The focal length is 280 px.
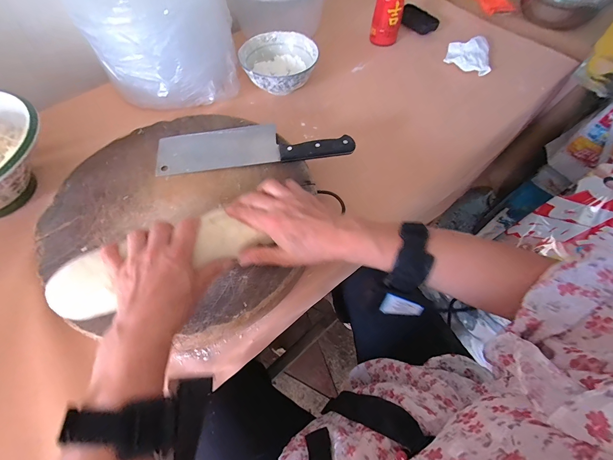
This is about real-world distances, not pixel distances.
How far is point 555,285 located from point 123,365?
33.6 centimetres

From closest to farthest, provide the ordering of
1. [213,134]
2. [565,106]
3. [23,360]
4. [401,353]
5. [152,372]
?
[152,372] < [23,360] < [213,134] < [401,353] < [565,106]

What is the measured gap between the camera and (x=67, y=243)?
1.174ft

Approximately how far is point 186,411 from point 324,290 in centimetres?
21.7

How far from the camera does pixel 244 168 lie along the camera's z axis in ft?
1.369

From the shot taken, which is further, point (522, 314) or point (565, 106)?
point (565, 106)

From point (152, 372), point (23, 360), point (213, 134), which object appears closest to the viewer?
point (152, 372)

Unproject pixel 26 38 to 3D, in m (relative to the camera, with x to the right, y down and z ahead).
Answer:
(-0.506, -0.346, 0.514)

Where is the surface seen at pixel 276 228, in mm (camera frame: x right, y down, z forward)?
(-33, -1, 306)

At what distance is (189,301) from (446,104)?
2.239 ft

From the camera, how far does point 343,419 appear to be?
0.360 meters

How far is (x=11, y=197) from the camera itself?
400 mm

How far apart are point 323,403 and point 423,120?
88.0cm

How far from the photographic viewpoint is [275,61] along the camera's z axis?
58.5 cm

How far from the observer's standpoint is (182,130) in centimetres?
45.9

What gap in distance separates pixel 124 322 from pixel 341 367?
2.834 feet

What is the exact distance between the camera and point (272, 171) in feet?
1.368

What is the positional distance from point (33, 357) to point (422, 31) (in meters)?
0.923

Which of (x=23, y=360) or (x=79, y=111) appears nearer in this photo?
(x=23, y=360)

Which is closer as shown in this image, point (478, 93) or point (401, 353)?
point (401, 353)

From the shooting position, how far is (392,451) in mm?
266

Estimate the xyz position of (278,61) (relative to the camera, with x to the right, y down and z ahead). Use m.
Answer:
(-0.058, -0.348, 0.586)

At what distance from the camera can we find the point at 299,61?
57.7cm
